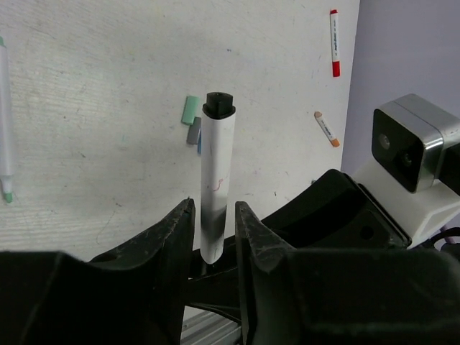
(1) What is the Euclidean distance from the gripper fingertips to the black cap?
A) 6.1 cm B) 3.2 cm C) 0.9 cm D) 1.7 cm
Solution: A)
